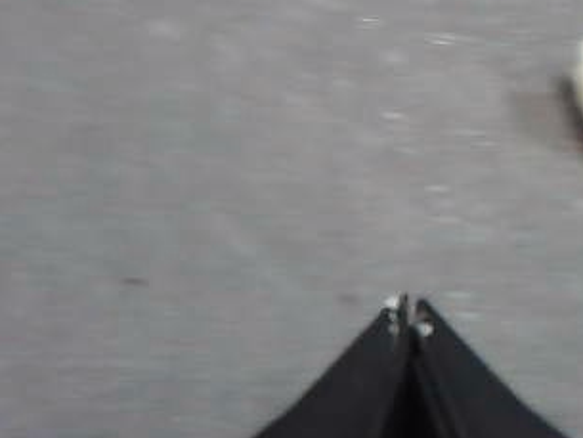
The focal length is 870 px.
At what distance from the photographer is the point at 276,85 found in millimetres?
412

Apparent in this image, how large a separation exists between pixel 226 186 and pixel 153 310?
0.238ft

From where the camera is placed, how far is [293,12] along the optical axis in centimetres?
47.7

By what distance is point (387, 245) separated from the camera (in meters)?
0.329

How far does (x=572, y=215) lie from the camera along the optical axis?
1.192 ft

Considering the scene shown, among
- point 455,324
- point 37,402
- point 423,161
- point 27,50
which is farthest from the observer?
point 27,50

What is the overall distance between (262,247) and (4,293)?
8.5cm

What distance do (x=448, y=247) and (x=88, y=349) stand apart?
13.6 cm

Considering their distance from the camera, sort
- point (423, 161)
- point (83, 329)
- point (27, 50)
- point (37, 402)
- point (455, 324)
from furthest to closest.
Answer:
point (27, 50) > point (423, 161) > point (455, 324) > point (83, 329) > point (37, 402)

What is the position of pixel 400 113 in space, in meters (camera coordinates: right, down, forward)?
(0.051, -0.050, 0.408)

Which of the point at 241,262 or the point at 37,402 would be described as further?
the point at 241,262

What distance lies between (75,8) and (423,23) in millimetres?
188

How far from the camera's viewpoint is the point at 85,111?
0.372 metres

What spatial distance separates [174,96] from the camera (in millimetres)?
390

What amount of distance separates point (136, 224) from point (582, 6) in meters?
0.370

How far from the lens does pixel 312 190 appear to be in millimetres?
350

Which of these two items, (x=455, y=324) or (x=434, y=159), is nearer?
(x=455, y=324)

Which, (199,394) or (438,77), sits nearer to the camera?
(199,394)

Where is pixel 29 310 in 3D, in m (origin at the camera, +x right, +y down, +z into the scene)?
(-0.079, 0.027, 0.282)

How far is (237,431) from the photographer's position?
25.5 centimetres

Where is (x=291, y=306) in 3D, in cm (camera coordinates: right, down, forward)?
(0.0, 2.9, 29.7)

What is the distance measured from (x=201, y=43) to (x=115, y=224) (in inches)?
5.79

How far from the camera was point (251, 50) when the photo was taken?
0.435 meters
